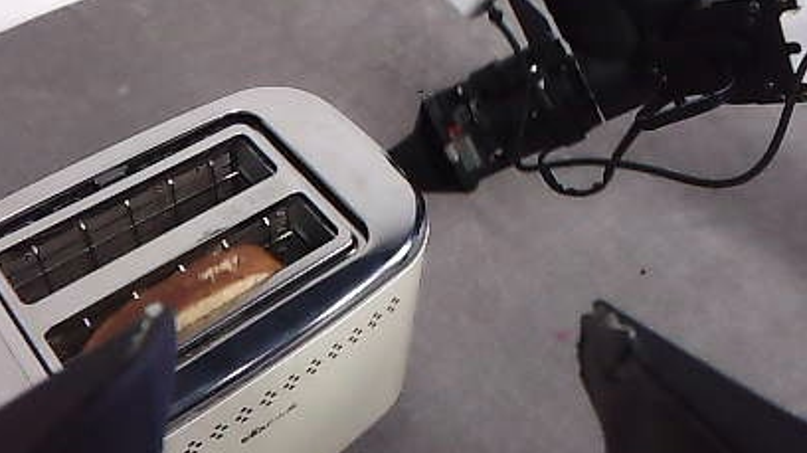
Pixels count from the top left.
Query: How far ahead of the fingertips is the bread near column 216, row 279, measured along the gripper's pointing direction? Give it in inches. No need to be exact. Use a full sentence.
Result: Counting only the direction the gripper points, the bread near column 216, row 279 is ahead of the jaw tips by 11 in.
Query: For alignment with the toaster near column 0, row 299, would you move the gripper left or right? Use a full sentence.
Result: From the hand's current position, the toaster near column 0, row 299 is to the left.
Query: What's the sideways correction so the jaws line up with the bread near column 216, row 279? Give it in inches. No need to be exact. Use a full sentence.
Result: Taken left-right from the claw, the bread near column 216, row 279 is located 3 in to the left.
Query: How far off is the toaster near column 0, row 299 from whoever took this picture? Give it in inches. No need to be exact. Use a full sentence.
Result: In camera coordinates, the toaster near column 0, row 299 has a depth of 16 in.
